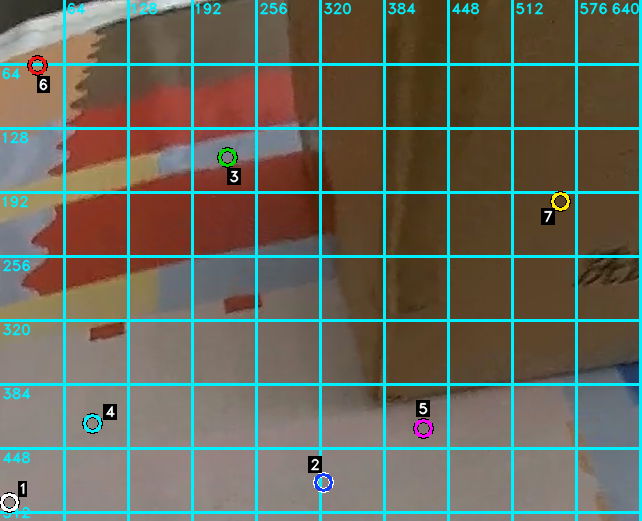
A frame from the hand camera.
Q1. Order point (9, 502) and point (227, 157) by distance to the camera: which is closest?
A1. point (9, 502)

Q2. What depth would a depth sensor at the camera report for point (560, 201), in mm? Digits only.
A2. 120

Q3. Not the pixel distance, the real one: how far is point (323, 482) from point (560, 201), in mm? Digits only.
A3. 99

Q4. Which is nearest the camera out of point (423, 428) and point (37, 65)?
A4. point (423, 428)

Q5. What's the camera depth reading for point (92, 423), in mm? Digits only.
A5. 176

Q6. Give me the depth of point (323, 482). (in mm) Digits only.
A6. 158

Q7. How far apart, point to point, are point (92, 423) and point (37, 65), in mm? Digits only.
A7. 352

